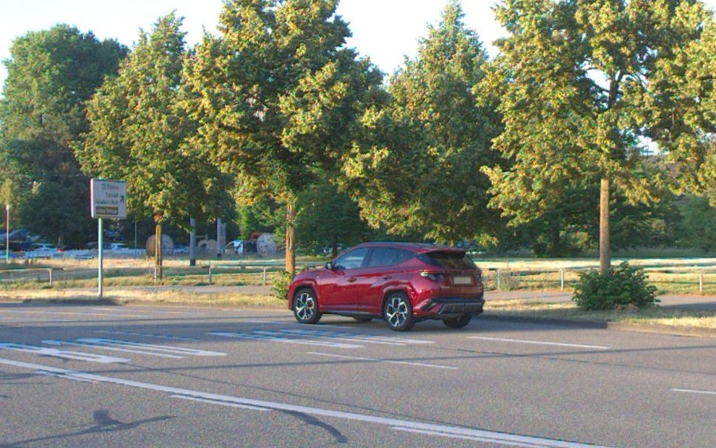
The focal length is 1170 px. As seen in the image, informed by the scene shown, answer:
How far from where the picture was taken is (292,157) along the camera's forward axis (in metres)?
33.5

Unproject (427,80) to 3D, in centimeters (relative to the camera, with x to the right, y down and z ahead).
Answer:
(233, -458, 3914)

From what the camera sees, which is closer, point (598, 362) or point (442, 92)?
point (598, 362)

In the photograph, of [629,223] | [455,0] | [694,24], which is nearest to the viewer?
[694,24]

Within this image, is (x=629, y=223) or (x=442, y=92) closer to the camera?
(x=442, y=92)

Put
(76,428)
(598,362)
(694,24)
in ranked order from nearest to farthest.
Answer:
(76,428) < (598,362) < (694,24)

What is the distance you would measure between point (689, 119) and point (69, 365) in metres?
15.1

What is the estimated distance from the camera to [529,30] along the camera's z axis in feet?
80.8

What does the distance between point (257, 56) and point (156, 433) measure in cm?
2345

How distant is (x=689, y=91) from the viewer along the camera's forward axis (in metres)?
25.1

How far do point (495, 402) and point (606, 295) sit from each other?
15.3 m

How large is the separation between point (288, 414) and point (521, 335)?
1114cm

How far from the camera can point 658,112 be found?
25.1m

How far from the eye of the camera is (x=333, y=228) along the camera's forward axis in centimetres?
7800

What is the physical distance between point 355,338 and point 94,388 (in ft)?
26.5

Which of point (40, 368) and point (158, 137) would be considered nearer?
point (40, 368)

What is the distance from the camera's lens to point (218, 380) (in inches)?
539

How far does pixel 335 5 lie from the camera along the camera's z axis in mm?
33347

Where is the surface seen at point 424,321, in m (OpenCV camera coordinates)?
(1.24, 1.76, 21.98)

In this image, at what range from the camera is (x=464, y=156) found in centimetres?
3774

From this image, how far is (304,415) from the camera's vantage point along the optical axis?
1081 centimetres

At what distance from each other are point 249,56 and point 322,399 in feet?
70.8

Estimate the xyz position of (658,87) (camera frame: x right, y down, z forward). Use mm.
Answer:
(6477, -2790, 25075)
